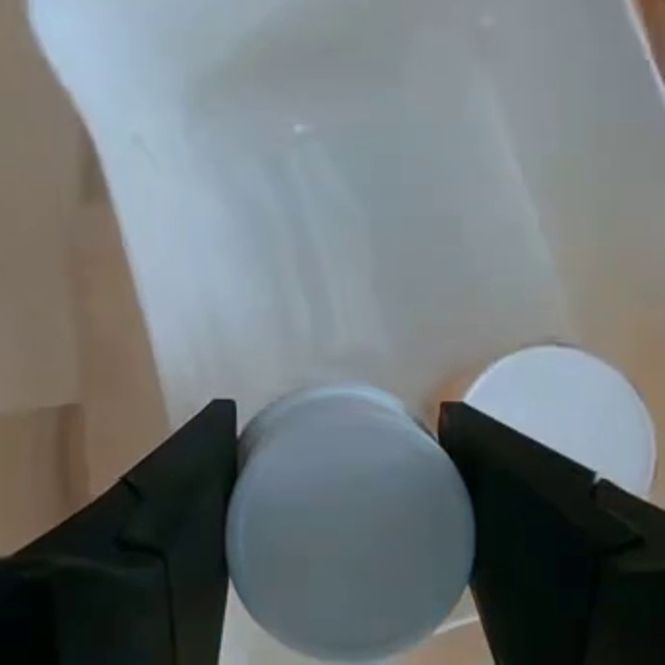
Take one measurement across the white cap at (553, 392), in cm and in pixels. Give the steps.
True span ≈ 3.8 cm
Edge pixels: (497, 362), (656, 447)
Span in the image = sqrt((656 - 497)^2 + (447 - 362)^2) = 180 px
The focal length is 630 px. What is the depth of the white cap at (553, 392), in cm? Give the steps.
Depth = focal length * true span / span in the image = 630 * 3.8 / 180 = 13.3 cm
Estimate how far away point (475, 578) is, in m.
0.09
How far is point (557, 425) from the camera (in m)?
0.13
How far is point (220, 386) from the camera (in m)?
0.21
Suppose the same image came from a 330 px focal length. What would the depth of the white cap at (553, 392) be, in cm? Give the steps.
Depth = focal length * true span / span in the image = 330 * 3.8 / 180 = 7.0 cm
